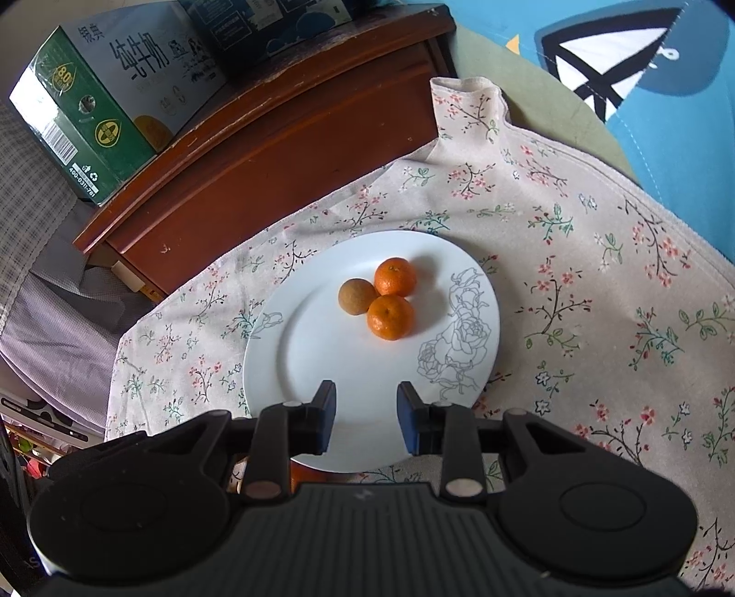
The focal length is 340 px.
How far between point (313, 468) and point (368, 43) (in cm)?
34.5

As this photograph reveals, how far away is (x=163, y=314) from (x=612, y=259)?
50.5cm

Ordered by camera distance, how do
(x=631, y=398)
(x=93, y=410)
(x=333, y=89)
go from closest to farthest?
1. (x=631, y=398)
2. (x=333, y=89)
3. (x=93, y=410)

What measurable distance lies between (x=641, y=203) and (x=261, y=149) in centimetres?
32.9

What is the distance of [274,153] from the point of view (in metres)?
0.319

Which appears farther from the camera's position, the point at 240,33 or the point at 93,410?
the point at 93,410

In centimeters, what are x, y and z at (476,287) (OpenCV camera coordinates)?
(8.1, -1.5, 23.3)

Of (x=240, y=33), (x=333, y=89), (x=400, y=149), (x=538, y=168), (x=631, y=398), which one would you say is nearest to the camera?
(x=631, y=398)

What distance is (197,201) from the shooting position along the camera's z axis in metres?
0.336

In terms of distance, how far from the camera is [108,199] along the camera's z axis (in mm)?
292

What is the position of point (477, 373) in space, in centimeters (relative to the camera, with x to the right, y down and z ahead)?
(7.0, 3.9, 19.7)

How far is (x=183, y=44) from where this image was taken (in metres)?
0.336

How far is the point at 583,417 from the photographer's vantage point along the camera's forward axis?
0.540 feet

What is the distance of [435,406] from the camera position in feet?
0.335

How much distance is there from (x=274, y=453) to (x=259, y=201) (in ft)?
1.125

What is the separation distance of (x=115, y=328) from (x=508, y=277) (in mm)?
660

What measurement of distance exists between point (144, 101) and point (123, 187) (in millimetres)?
96

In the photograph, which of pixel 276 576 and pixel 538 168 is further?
pixel 538 168

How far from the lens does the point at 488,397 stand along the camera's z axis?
198 mm

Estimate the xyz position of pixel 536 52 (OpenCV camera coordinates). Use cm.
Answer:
(11.0, -16.3, 14.9)

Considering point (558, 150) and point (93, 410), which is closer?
point (558, 150)

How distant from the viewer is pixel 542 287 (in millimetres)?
226

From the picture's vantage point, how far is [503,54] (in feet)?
0.618
